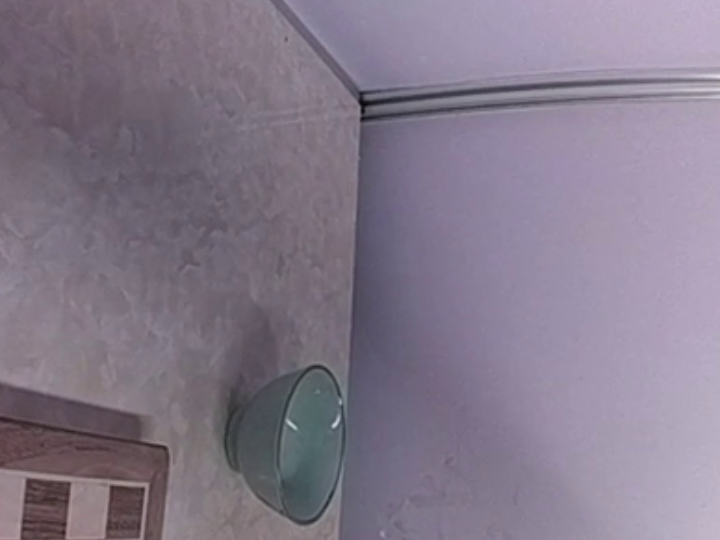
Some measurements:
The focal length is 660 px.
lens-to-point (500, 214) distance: 31 inches
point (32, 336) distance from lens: 12 inches
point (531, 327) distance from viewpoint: 29 inches
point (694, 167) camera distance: 28 inches
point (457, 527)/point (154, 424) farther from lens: Point (457, 527)
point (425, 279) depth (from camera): 31 inches
